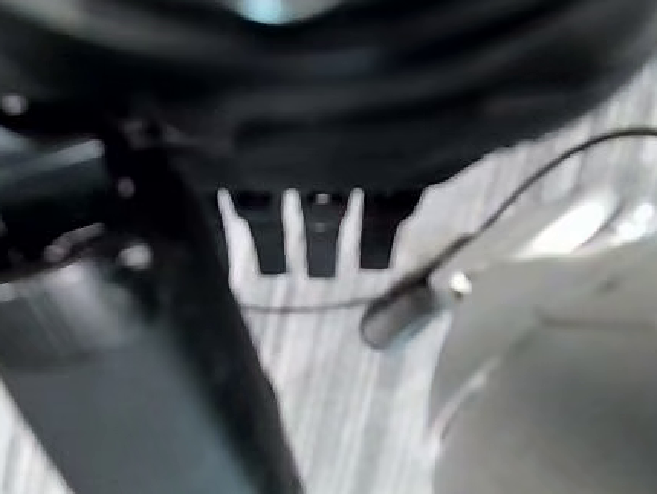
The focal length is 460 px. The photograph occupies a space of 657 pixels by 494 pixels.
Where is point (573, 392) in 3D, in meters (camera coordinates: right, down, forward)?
(0.075, 0.045, 0.140)

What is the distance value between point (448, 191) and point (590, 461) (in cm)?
54.0

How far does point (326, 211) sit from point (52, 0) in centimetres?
8.7

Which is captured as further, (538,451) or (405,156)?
(538,451)

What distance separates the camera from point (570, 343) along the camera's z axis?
0.508 feet

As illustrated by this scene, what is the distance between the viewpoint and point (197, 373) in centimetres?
7.5

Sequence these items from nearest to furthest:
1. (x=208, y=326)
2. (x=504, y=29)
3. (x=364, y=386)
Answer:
(x=504, y=29) → (x=208, y=326) → (x=364, y=386)

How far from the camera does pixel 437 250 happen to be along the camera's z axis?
0.636 m

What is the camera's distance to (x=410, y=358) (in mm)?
618

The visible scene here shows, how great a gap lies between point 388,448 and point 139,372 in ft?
2.036

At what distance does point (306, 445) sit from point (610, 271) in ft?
1.799

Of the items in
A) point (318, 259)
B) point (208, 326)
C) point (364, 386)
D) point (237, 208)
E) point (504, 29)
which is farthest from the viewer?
point (364, 386)

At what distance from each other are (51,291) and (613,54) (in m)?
0.078

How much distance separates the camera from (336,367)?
62.7 cm

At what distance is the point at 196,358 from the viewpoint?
0.074 metres

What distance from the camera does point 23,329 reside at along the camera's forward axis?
0.062 m

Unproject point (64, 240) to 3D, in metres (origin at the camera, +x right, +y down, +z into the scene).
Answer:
(-0.038, -0.001, 0.065)

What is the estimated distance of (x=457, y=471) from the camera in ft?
0.529

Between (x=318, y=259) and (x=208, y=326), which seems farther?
(x=318, y=259)

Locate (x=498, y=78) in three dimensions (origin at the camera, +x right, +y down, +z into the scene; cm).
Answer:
(2.0, -2.0, 5.8)

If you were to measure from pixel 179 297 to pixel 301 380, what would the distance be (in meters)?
0.587

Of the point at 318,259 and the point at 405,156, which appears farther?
the point at 318,259

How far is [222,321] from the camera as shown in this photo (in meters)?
0.079
